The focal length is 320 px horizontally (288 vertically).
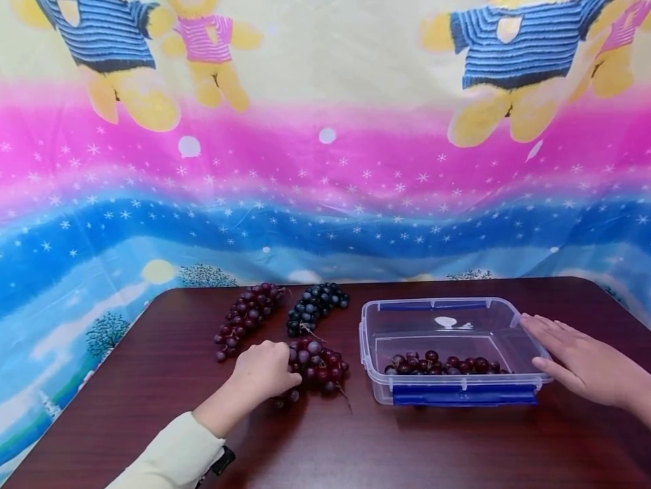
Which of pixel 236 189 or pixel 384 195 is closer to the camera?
pixel 384 195

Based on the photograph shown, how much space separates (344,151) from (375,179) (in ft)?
0.248

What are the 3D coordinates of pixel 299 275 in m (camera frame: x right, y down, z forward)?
(-0.060, 0.079, 0.738)

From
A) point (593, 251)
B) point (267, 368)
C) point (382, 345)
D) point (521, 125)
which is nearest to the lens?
point (267, 368)

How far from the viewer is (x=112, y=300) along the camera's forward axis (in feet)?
2.119

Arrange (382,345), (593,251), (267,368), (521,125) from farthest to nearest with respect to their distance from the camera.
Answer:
(593,251) → (382,345) → (521,125) → (267,368)

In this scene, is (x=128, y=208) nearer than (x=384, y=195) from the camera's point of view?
No

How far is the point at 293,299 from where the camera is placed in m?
0.717

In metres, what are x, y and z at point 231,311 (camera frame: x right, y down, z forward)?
(-0.185, 0.147, 0.630)

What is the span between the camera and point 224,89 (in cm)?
49.9

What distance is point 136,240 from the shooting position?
2.280 feet

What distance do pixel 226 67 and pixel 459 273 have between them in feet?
2.085

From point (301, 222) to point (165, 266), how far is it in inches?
14.45

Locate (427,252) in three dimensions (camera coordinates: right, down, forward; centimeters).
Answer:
(21.2, 1.9, 66.0)

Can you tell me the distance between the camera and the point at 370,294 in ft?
2.383

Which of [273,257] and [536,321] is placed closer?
[536,321]

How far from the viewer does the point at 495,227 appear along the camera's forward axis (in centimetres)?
65.2

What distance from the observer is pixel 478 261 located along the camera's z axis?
0.715 meters

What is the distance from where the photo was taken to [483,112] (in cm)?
45.8

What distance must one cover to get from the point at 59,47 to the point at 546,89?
726 mm

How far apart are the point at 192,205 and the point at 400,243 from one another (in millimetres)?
410

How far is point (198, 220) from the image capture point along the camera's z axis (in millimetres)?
628

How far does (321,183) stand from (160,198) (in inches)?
12.63
